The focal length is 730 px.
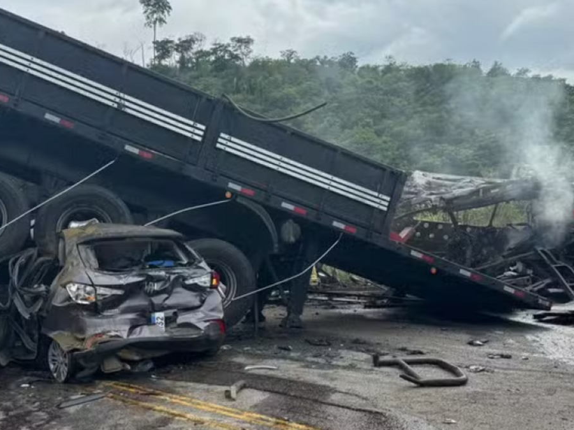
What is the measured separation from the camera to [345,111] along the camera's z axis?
2973 centimetres

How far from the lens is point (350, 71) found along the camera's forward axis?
3786cm

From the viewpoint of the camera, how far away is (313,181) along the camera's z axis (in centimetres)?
829

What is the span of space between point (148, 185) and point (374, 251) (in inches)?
112

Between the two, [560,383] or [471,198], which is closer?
[560,383]

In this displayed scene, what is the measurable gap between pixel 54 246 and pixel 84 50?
6.78 feet

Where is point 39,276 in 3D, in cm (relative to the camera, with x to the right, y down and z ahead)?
(-229, 57, 673)

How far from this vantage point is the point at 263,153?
811 cm

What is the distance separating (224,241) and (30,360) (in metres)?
2.59

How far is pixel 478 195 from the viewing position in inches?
409

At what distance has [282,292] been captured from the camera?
9.16 metres

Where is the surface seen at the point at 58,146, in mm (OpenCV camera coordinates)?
(-2495, -745, 7928)

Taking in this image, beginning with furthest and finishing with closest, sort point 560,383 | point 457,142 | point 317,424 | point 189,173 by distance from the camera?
point 457,142
point 189,173
point 560,383
point 317,424

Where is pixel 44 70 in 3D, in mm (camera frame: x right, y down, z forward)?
(-2484, -1482, 7436)

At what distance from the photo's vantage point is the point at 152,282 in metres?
6.07

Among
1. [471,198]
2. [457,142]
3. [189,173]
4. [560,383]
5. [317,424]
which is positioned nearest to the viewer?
[317,424]

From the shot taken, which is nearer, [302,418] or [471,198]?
[302,418]

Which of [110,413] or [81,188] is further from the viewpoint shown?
[81,188]

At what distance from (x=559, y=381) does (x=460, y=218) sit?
5716mm

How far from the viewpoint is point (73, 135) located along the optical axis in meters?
7.60

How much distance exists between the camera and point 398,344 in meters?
7.97

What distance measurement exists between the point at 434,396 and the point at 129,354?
7.90 feet

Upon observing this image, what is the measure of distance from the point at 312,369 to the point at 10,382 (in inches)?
103
